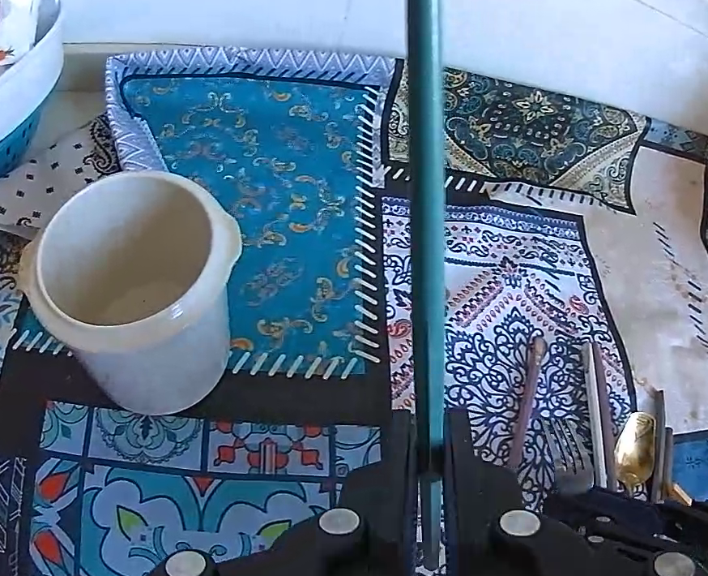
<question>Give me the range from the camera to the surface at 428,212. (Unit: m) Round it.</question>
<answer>0.08 m.</answer>
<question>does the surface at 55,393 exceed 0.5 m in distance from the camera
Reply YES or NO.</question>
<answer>NO.</answer>
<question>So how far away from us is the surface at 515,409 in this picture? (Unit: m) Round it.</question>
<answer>0.28 m.</answer>
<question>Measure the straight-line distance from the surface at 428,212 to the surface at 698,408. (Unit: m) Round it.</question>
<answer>0.34 m.</answer>
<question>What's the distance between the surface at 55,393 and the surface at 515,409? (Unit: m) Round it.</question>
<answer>0.27 m.</answer>
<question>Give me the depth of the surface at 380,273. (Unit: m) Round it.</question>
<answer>0.32 m.</answer>
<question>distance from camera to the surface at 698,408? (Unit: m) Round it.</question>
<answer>0.30 m.</answer>
